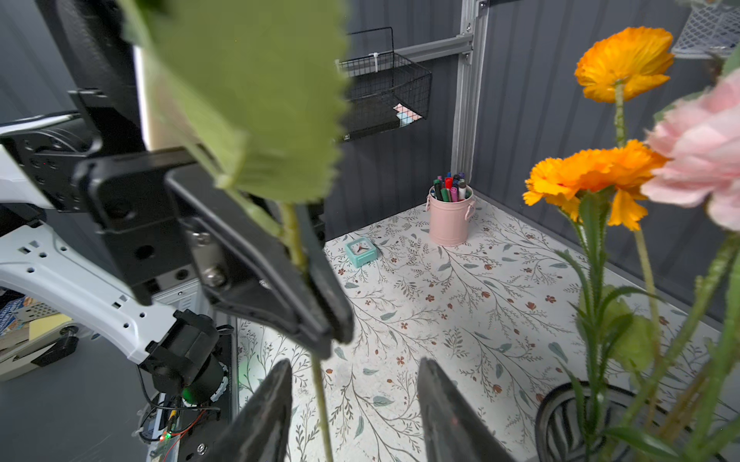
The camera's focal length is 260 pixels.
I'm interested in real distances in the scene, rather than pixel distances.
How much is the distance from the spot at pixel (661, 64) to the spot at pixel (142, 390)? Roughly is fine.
77cm

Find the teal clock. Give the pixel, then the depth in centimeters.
(361, 249), 63cm

